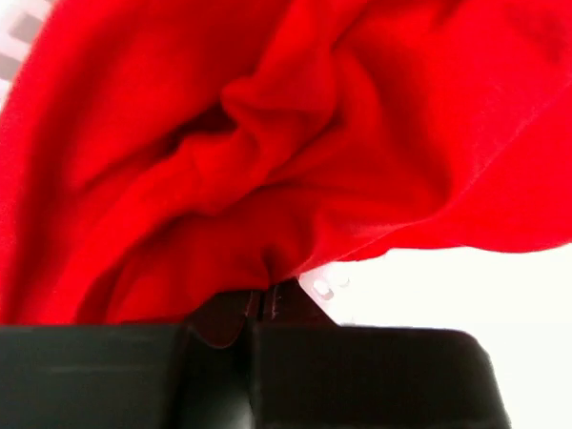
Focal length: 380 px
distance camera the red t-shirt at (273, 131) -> 120 mm
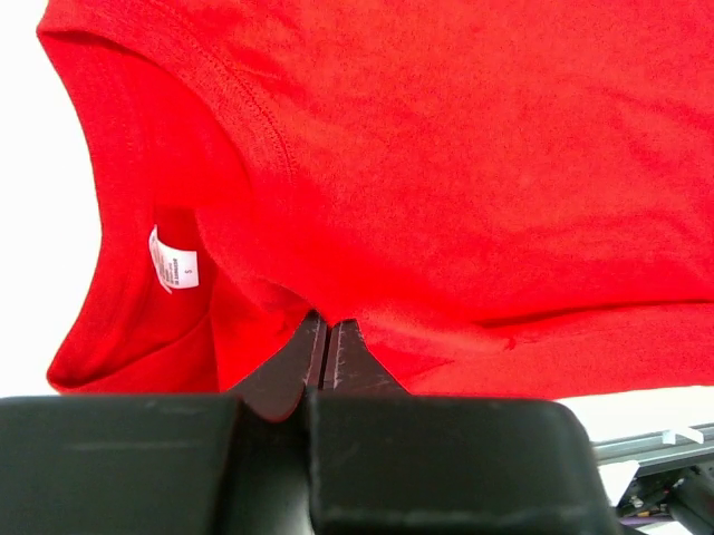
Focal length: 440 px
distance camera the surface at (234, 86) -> 192 mm
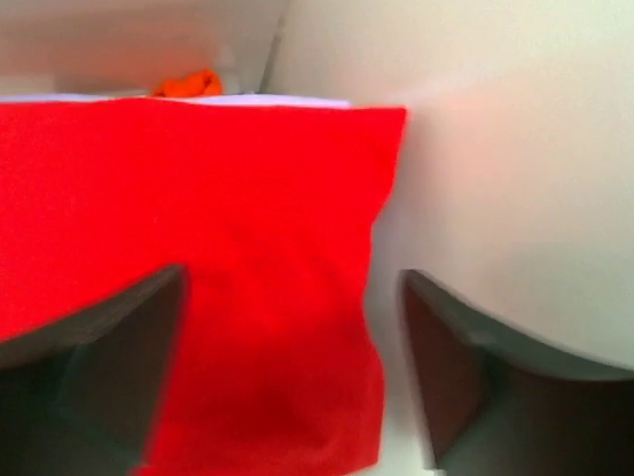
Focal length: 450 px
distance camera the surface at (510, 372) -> 72 mm
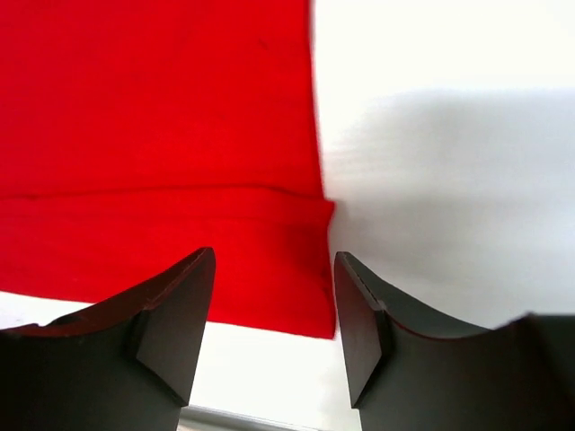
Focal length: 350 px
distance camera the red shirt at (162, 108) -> 203 mm
